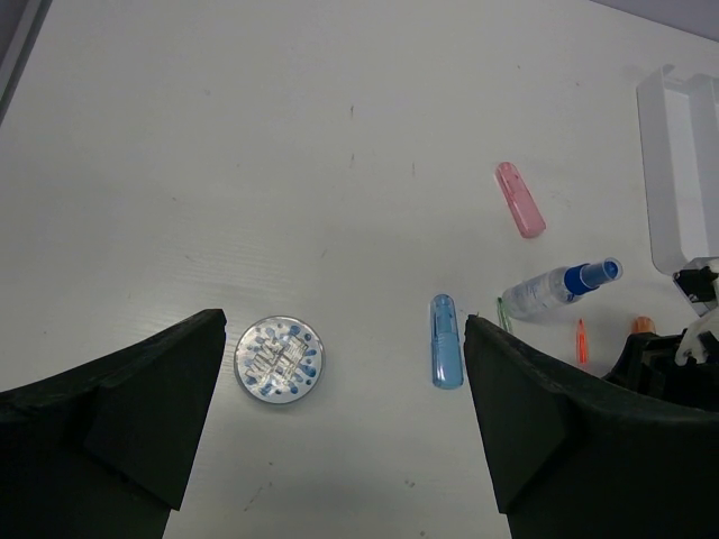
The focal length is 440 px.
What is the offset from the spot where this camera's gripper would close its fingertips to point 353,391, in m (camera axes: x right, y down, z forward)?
(0.001, 0.084, 0.229)

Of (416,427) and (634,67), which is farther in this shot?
(634,67)

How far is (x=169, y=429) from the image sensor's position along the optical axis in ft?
0.355

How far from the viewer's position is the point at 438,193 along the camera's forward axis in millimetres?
449

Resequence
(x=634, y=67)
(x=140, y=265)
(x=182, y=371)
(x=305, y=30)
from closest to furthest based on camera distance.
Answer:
1. (x=182, y=371)
2. (x=140, y=265)
3. (x=305, y=30)
4. (x=634, y=67)

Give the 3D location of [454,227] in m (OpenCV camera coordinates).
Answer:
(0.095, -0.046, 0.443)

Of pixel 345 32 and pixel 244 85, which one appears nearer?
pixel 244 85

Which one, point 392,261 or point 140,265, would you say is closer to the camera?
point 140,265

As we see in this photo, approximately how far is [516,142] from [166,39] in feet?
1.236

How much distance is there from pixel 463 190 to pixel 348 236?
136 mm

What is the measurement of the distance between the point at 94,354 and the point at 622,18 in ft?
2.419

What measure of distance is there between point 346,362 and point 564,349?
0.724ft

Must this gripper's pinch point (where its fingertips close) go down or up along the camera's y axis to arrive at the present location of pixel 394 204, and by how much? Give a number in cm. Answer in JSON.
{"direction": "up", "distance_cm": 8.4}

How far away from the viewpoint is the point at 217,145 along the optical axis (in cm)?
40.8

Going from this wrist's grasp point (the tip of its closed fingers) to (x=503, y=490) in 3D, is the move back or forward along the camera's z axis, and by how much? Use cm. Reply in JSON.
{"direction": "back", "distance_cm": 4.3}

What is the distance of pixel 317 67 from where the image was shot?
1.494 feet

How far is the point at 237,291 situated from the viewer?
37.8 cm

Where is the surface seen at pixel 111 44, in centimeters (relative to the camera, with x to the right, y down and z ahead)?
(-23.3, -21.5, 41.0)

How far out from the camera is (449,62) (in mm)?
498

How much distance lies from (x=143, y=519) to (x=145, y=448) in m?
0.016

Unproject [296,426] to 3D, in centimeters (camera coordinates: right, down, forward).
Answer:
(-5.2, 12.5, 36.1)

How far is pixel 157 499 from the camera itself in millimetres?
103

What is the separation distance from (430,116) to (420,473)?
35.4 centimetres

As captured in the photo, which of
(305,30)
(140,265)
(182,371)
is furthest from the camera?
(305,30)

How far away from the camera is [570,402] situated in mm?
75

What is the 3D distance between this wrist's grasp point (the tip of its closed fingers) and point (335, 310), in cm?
24.5

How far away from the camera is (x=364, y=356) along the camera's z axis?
0.389 metres
